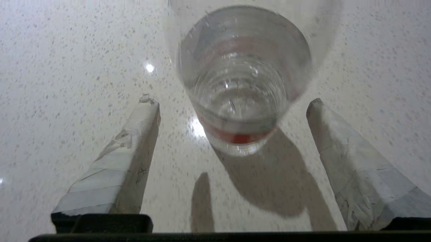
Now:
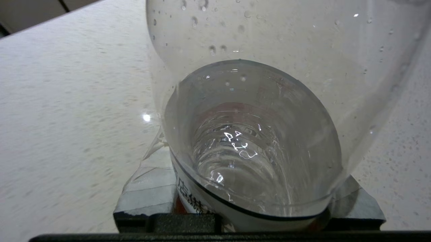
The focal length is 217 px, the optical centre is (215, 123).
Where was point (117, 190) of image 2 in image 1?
[134, 100]
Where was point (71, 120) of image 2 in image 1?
[86, 47]
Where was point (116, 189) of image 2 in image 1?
[133, 99]
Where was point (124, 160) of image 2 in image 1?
[136, 77]
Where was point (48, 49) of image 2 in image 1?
out of view
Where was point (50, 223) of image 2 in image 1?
[87, 126]
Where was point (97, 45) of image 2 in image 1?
out of view
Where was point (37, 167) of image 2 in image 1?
[66, 87]
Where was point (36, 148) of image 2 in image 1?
[62, 72]
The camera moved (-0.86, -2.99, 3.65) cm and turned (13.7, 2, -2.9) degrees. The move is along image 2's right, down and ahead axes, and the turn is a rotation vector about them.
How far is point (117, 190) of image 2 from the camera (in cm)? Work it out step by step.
Match in image 1: (134, 100)
Lens distortion: small
Without the rotation = (134, 100) rotated by (-13.7, -2, 2.9) degrees = (125, 148)
Disparity in y = 148 - 190 = -42 px
Pixels from centre = 148 - 123 = 25 px
Depth = (focal length · move down - pixels from centre · move ahead) / disparity = (217 · (-2.99) - 25 · 3.65) / (-42) = (-648.83 - 91.25) / (-42) = -740.08 / (-42) = 17.6 cm
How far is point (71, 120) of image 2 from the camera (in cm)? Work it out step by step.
Match in image 1: (86, 47)
Lens distortion: small
Without the rotation = (86, 47) rotated by (-13.7, -2, 2.9) degrees = (86, 94)
Disparity in y = 94 - 120 = -26 px
Pixels from centre = 94 - 123 = -29 px
Depth = (focal length · move down - pixels from centre · move ahead) / disparity = (217 · (-2.99) - (-29) · 3.65) / (-26) = (-648.83 - (-105.85)) / (-26) = -542.98 / (-26) = 20.9 cm
